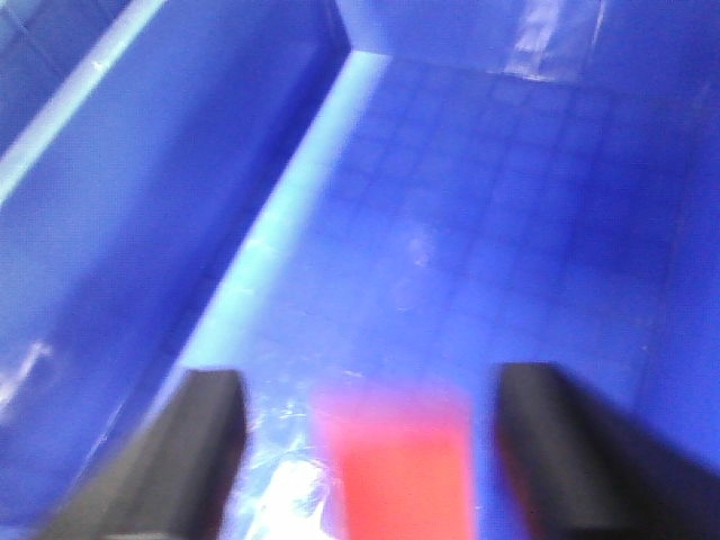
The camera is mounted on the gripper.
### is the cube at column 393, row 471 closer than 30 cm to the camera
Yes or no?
yes

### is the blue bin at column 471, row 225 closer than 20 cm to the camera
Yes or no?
no

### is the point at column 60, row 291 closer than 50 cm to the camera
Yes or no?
yes

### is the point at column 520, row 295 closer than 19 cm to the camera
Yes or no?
no

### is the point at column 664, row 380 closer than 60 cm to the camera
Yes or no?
yes

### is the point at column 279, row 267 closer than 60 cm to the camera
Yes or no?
yes

